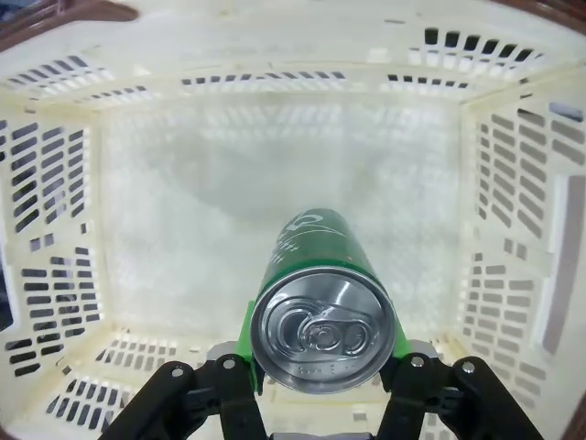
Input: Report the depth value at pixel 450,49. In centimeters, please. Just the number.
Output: 14.5
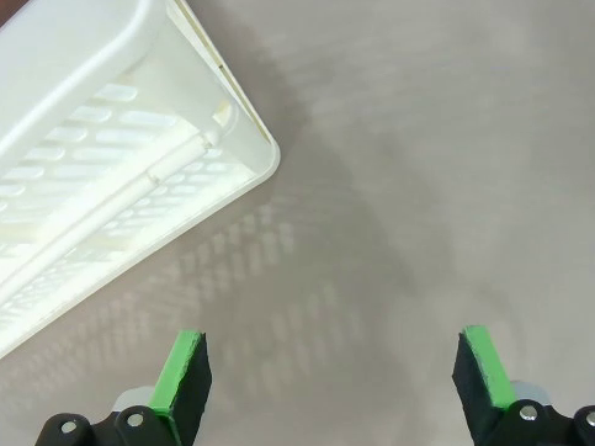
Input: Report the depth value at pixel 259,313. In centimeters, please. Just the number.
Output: 25.6
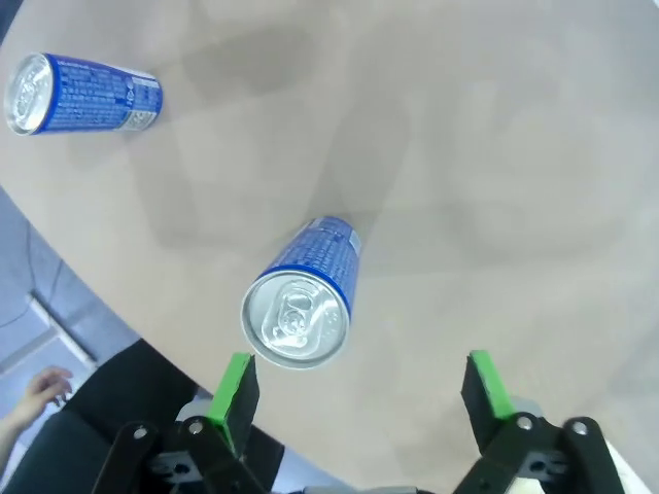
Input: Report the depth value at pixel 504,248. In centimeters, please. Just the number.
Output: 27.6
